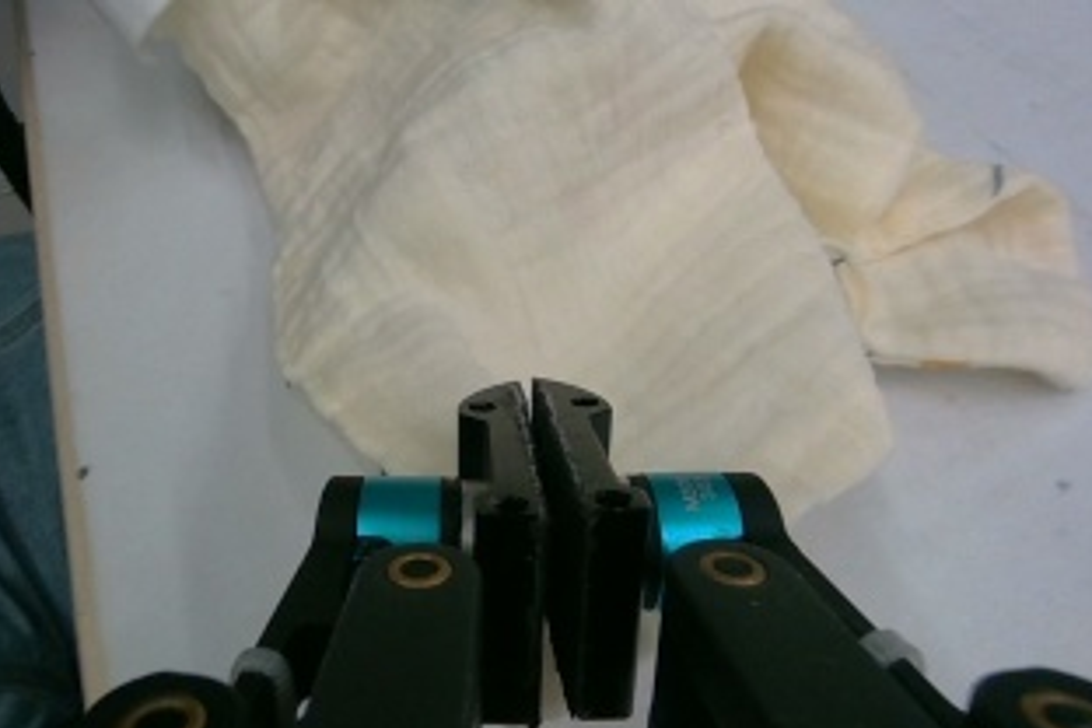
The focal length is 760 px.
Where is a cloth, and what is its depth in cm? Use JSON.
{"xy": [547, 194], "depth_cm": 16.5}
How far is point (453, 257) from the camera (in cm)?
16.5
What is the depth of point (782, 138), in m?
0.188
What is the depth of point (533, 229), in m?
0.166
